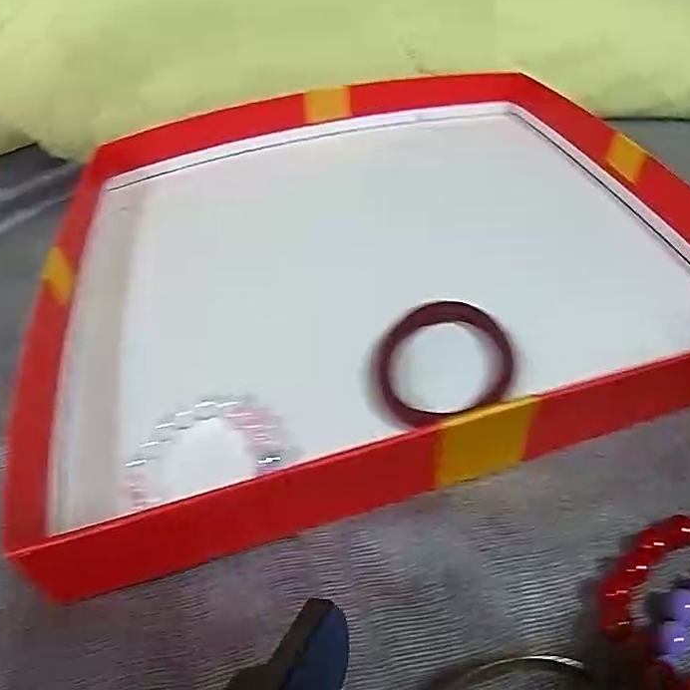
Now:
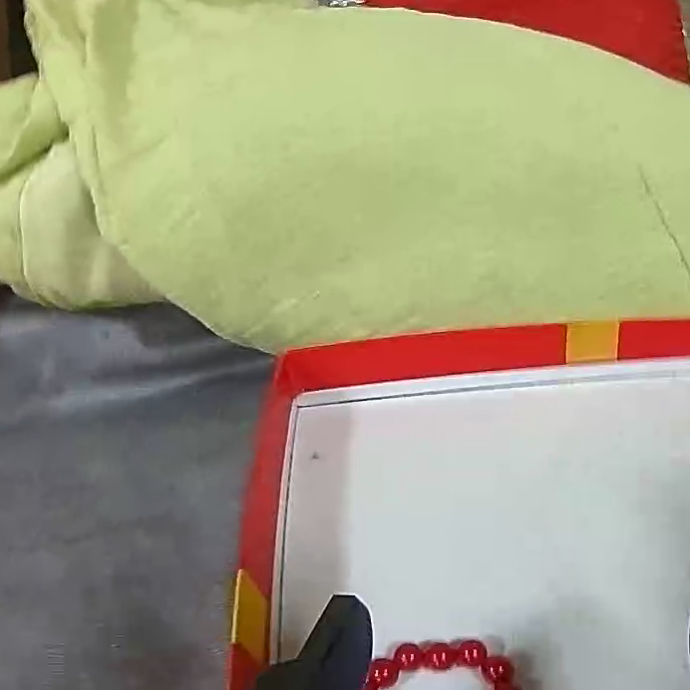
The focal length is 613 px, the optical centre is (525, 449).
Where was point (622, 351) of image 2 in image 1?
[355, 109]
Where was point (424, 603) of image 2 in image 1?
[185, 262]
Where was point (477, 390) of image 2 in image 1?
[242, 152]
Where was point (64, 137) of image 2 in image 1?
out of view
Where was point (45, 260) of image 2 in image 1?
out of view
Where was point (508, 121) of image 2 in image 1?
out of view
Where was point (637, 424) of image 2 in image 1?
[362, 151]
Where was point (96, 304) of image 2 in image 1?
out of view
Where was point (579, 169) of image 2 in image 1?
out of view
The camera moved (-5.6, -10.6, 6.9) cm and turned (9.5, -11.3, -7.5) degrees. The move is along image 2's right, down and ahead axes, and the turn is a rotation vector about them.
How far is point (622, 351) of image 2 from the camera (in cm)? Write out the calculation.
Same point in image 1: (355, 109)
Lens distortion: too large to triangulate
Depth by eye ≈ 28.4 cm
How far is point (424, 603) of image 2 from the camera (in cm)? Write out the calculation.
Same point in image 1: (185, 262)
Lens distortion: too large to triangulate
Depth by eye ≈ 19.3 cm
